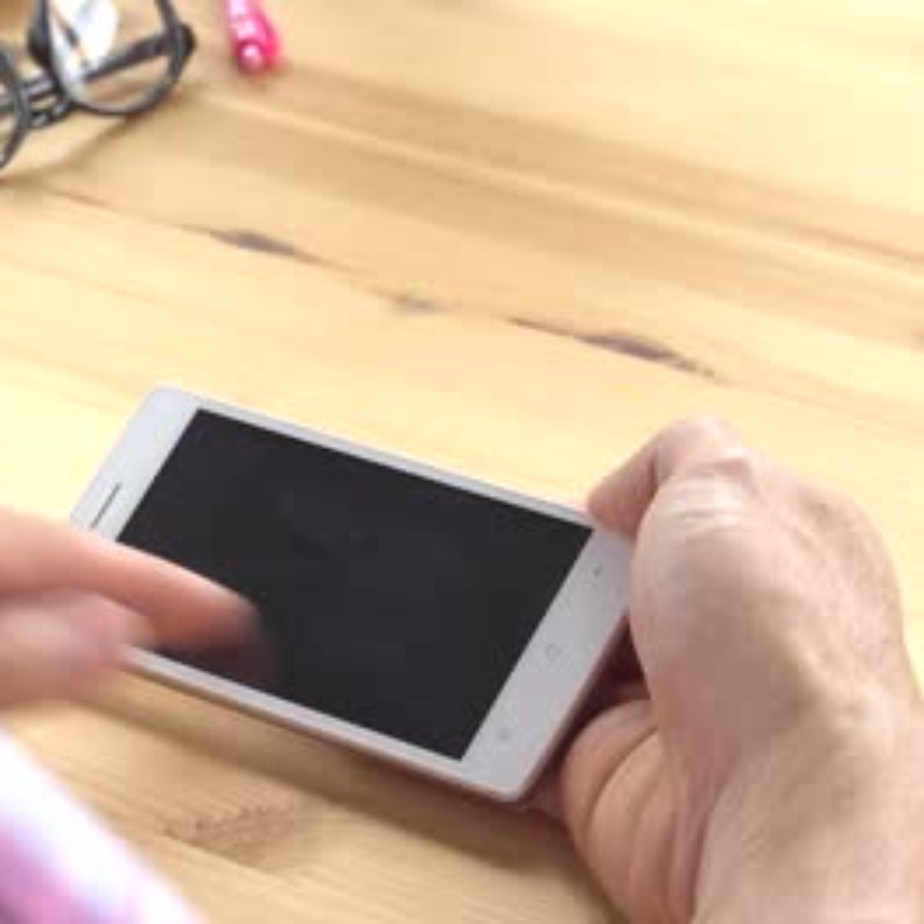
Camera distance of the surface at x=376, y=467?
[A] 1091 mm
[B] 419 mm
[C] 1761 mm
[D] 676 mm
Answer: [A] 1091 mm
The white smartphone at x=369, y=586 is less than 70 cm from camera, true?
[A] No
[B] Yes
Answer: [A] No
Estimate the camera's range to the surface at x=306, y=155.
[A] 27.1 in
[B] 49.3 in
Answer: [B] 49.3 in
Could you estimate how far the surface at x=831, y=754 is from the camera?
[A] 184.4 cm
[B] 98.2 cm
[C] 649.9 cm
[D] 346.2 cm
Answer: [B] 98.2 cm
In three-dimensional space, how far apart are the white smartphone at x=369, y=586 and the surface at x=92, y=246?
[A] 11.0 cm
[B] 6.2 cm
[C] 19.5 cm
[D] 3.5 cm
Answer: [C] 19.5 cm
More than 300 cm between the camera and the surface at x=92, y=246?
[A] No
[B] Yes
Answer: [A] No
